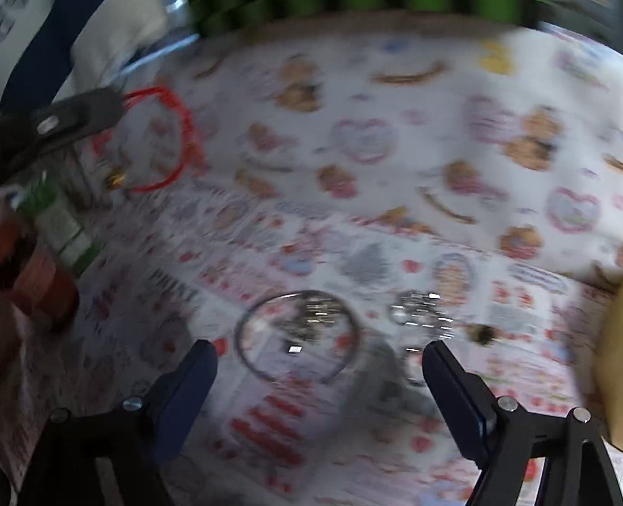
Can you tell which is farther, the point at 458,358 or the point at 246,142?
the point at 246,142

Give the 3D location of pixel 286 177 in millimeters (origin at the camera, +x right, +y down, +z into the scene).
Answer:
(-19, -56, 214)

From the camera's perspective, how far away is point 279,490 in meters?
0.10

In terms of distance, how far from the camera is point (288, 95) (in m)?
0.16

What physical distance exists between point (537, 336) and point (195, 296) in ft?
0.69

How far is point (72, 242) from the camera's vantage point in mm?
222

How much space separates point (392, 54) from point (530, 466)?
0.21 meters

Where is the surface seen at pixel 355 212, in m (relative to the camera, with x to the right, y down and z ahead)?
(0.031, -0.029, 0.206)

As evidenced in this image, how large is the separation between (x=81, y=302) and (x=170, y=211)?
12.4cm

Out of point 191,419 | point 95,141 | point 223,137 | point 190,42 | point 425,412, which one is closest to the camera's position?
point 191,419

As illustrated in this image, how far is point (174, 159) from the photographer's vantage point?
260 millimetres

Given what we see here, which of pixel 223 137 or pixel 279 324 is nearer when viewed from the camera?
pixel 279 324

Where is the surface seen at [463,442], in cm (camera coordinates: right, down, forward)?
(4.6, 5.7, 6.6)

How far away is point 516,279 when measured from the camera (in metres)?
0.15

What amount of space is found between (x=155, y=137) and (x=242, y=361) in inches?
9.22

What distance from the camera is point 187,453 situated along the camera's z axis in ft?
0.37

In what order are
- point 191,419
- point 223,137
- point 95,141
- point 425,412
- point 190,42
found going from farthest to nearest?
point 95,141, point 223,137, point 190,42, point 425,412, point 191,419

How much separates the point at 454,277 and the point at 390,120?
0.10 meters

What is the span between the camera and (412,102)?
0.418 feet

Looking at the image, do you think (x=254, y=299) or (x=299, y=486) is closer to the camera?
(x=299, y=486)

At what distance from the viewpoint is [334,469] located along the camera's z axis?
0.338 feet

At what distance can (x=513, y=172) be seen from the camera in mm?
124
